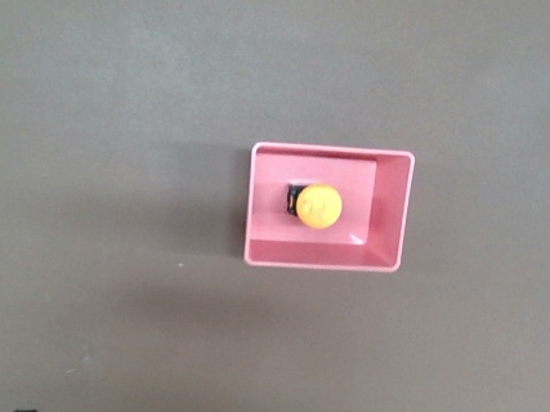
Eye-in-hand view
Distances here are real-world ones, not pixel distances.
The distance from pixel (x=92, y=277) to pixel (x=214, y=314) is 13.4 cm.
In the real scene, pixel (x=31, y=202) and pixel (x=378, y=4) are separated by 38.8 cm, point to point.
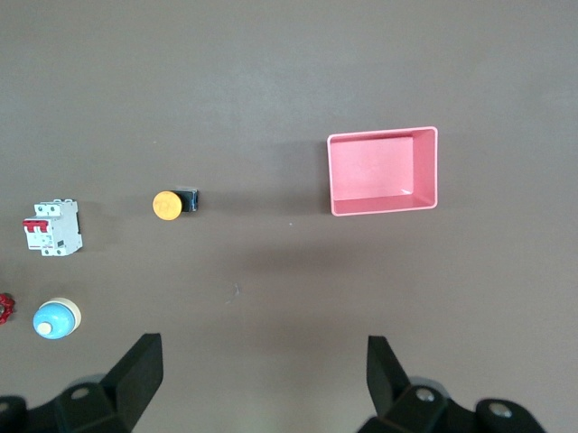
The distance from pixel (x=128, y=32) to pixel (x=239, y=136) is 20.9 cm.
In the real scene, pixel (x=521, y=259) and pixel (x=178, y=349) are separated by 59.1 cm, point to point.
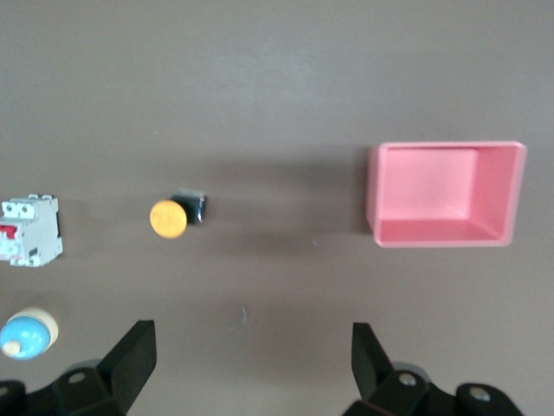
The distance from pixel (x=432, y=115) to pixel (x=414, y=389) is 36.4 cm.
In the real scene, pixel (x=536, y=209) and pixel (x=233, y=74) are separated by 41.2 cm, point to point.
